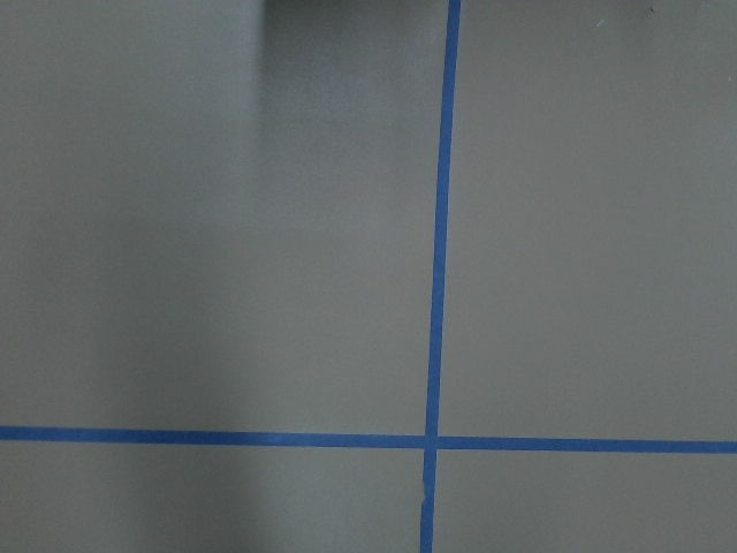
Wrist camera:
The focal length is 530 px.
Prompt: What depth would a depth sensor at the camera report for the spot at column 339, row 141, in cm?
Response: 41.9

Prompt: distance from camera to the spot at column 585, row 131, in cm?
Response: 44.6

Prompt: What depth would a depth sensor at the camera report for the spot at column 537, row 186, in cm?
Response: 43.9

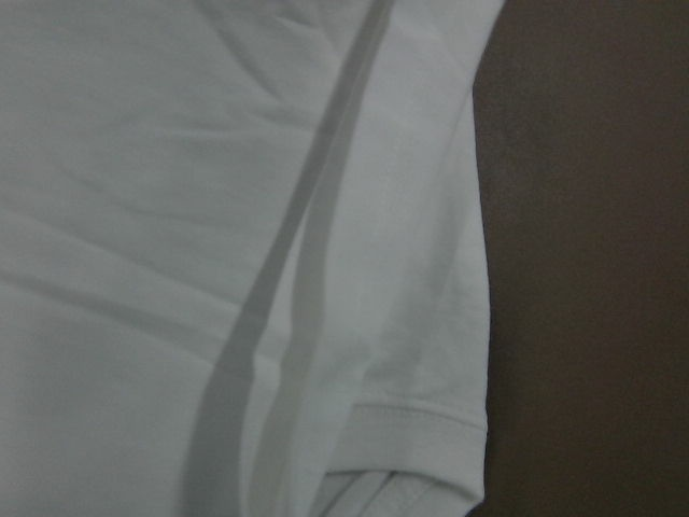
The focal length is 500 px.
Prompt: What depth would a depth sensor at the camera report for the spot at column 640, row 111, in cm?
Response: 21.5

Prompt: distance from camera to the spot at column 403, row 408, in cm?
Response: 16.6

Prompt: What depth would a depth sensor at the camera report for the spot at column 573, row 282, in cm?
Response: 19.3

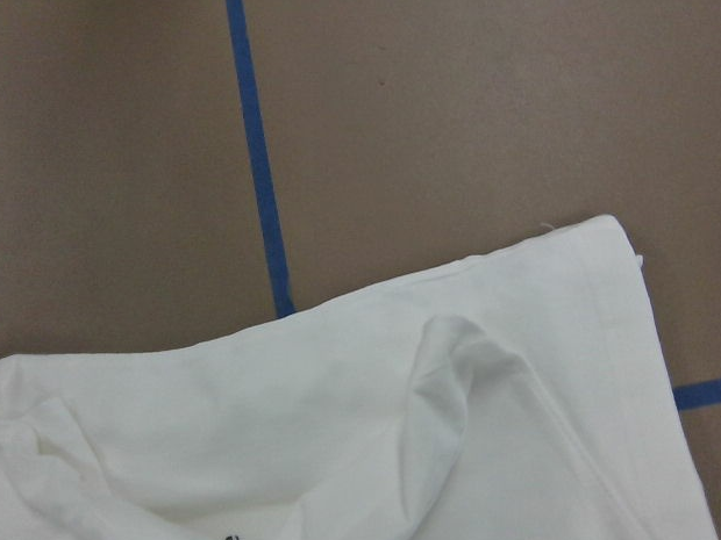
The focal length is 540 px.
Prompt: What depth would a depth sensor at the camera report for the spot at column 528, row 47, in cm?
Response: 27.9

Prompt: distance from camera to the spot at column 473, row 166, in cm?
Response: 26.8

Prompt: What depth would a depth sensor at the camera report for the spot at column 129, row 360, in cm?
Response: 26.4

